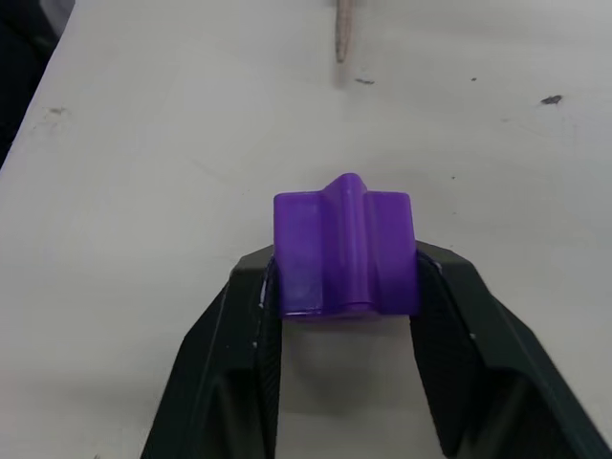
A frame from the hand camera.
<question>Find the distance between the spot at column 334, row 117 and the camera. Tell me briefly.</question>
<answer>The z-distance from the camera to the spot at column 334, row 117 is 11.9 centimetres.</answer>
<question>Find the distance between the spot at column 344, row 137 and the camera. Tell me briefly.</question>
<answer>The z-distance from the camera to the spot at column 344, row 137 is 11.7 centimetres.</answer>
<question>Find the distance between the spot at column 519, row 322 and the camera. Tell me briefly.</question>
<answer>The z-distance from the camera to the spot at column 519, row 322 is 6.4 centimetres.</answer>
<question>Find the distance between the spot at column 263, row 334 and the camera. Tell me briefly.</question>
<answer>The z-distance from the camera to the spot at column 263, row 334 is 6.5 centimetres.</answer>
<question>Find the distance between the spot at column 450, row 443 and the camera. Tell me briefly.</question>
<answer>The z-distance from the camera to the spot at column 450, row 443 is 6.8 centimetres.</answer>
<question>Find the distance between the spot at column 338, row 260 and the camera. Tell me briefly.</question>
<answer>The z-distance from the camera to the spot at column 338, row 260 is 7.6 centimetres.</answer>
